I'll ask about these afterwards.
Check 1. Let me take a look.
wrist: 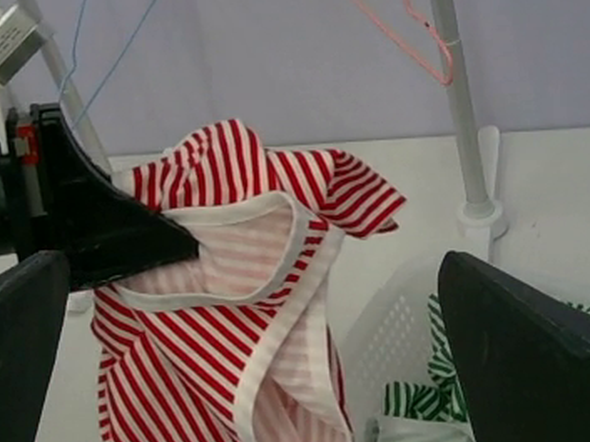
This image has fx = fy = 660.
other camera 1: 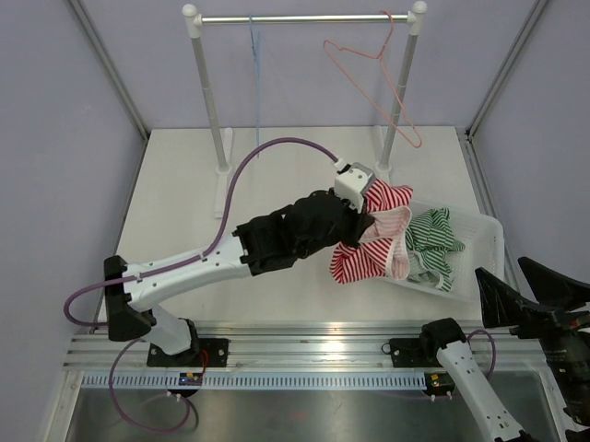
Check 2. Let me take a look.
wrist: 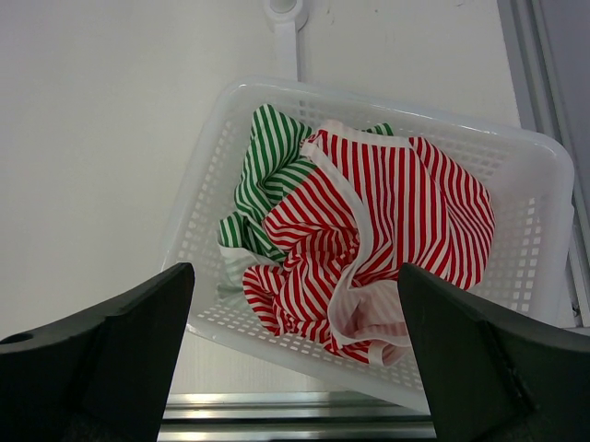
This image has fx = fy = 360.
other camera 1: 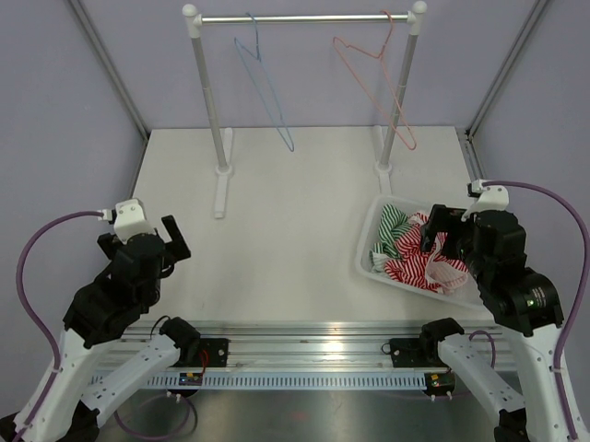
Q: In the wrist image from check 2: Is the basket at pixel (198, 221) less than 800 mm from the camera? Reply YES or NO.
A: YES.
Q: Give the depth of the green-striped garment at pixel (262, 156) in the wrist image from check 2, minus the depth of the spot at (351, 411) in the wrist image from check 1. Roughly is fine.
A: -214 mm.
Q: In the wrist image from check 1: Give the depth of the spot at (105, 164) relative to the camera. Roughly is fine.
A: 932 mm.
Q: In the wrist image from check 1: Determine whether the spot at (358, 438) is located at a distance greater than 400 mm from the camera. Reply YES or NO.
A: YES.
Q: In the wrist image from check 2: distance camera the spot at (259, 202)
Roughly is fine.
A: 361 mm.
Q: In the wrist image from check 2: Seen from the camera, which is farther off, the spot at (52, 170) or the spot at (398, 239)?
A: The spot at (52, 170).
